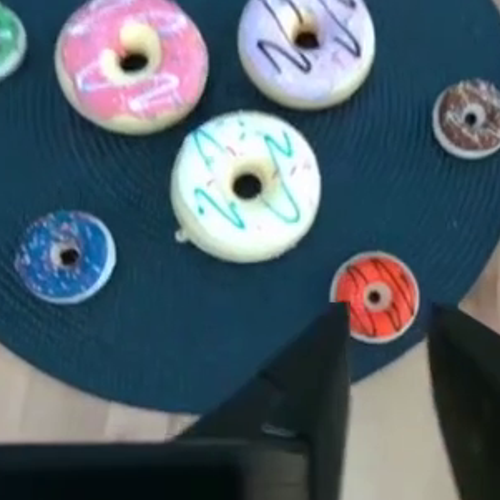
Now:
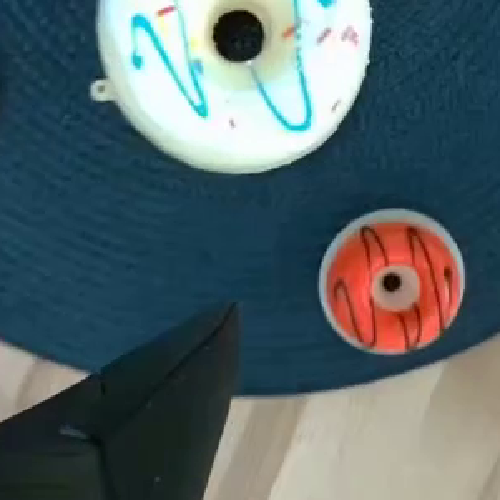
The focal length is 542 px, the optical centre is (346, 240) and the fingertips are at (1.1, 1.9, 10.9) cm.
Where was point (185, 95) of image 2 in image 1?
[230, 220]
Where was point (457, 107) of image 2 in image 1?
[378, 188]
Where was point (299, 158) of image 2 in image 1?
[300, 240]
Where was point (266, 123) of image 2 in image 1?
[277, 223]
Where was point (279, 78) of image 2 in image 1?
[276, 198]
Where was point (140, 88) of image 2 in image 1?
[205, 224]
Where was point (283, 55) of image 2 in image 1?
[275, 186]
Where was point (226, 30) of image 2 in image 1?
[239, 186]
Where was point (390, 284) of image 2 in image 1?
[374, 298]
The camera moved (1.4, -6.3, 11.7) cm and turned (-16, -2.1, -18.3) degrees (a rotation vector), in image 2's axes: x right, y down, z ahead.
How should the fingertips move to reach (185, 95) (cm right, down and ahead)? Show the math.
Same point in image 1: (230, 220)
Lens distortion: small
Corrected for the turn = (230, 220) rotated by (16, 2.1, 18.3) degrees = (282, 31)
Shift in x = 282 − 185 = 97 px
Pixels from centre = 282 − 346 = -64 px
Depth = (focal length × move right − pixels from centre × move ahead) ÷ shift = (542 × 1.4 − (-64) × 11.7) ÷ 97 = (758.8 − (-748.8)) ÷ 97 = 1507.6 ÷ 97 = 15.5 cm
Right of the camera = (x − centre x) × depth ÷ focal length = (185 − 346) × 15.5 ÷ 542 = -4.6 cm
Down from the camera = (y − centre y) × depth ÷ focal length = (95 − 240) × 15.5 ÷ 542 = -4.1 cm
Offset = (right, down, depth) − fingertips = (-4.6, -4.1, 15.5) − (1.1, 1.9, 10.9) = (-5.7, -6.0, 4.6) cm
If I closed now, would that point be between the fingertips? no
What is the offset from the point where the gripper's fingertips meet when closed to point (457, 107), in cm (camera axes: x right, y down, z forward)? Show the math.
Same point in image 1: (378, 188)
Lens distortion: small
Corrected for the turn = (378, 188) rotated by (16, 2.1, 18.3) degrees = (442, 46)
Shift in y = 46 − 107 = -61 px
Pixels from centre = 46 − 240 = -194 px
Depth = (focal length × move down − pixels from centre × move ahead) ÷ shift = (542 × (-6.3) − (-194) × 11.7) ÷ (-61) = (-3414.6 − (-2269.8)) ÷ (-61) = -1144.8 ÷ (-61) = 18.8 cm
Right of the camera = (x − centre x) × depth ÷ focal length = (457 − 346) × 18.8 ÷ 542 = 3.9 cm
Down from the camera = (y − centre y) × depth ÷ focal length = (107 − 240) × 18.8 ÷ 542 = -4.6 cm
Offset = (right, down, depth) − fingertips = (3.9, -4.6, 18.8) − (1.1, 1.9, 10.9) = (2.8, -6.5, 7.9) cm
If I closed now, would that point be between the fingertips? no
